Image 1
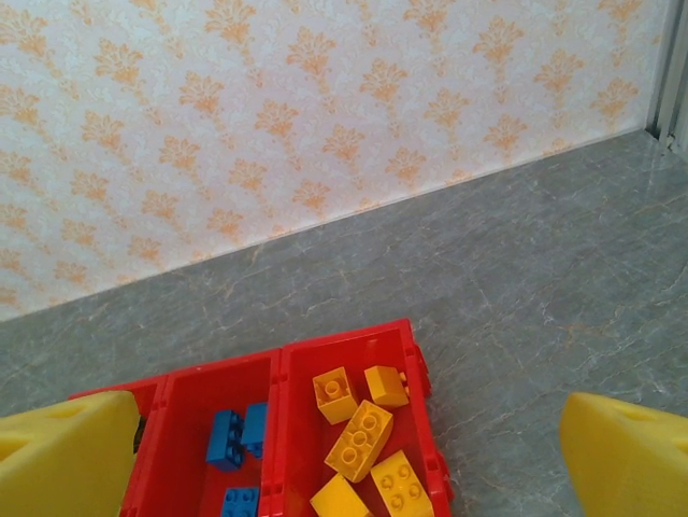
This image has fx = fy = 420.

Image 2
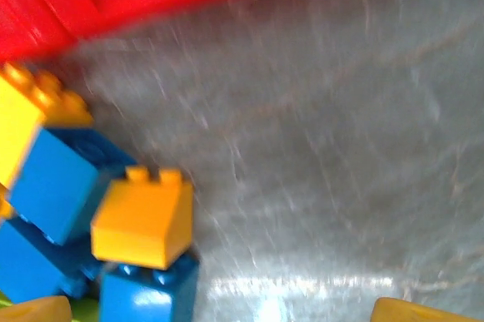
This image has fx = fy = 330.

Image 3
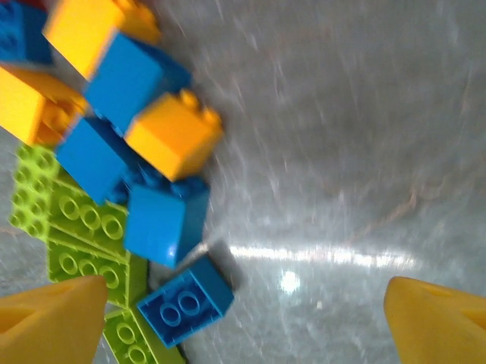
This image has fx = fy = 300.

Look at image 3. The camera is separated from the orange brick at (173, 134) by 14.5 cm.
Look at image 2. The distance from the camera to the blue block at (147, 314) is 12.9 cm.
